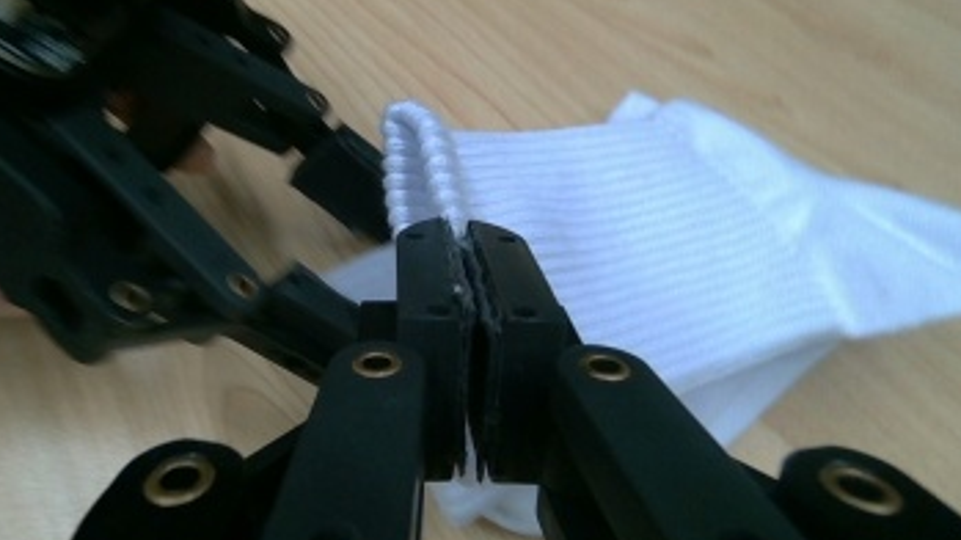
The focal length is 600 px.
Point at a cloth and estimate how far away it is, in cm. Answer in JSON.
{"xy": [731, 257], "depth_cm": 15.6}
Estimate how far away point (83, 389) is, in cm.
16.0
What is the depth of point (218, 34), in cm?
15.6
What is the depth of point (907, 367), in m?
0.17
